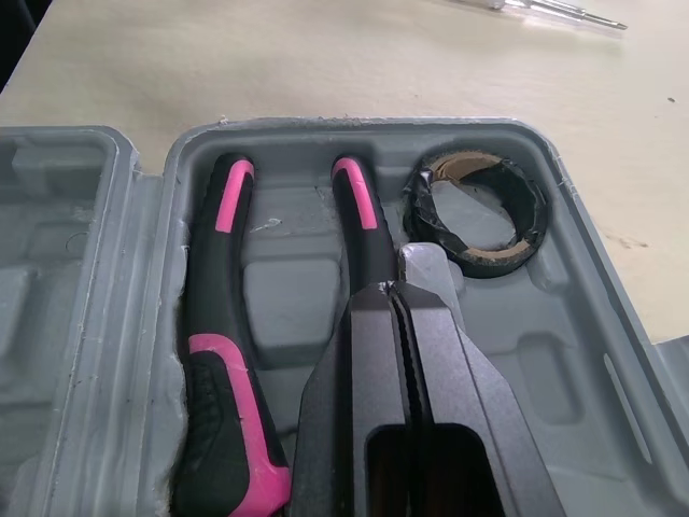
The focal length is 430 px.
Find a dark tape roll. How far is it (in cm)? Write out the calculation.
Location: (467, 167)
Edges: (417, 171), (536, 249)
Size in the image = √((536 − 417)² + (249 − 171)²) = 142 px
Real size ≈ 4.3 cm
Depth = focal length × real size ÷ size in the image = 430 × 4.3 ÷ 142 = 13.0 cm
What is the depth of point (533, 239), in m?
0.128
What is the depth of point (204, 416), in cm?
8.9
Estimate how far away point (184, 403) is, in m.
0.091
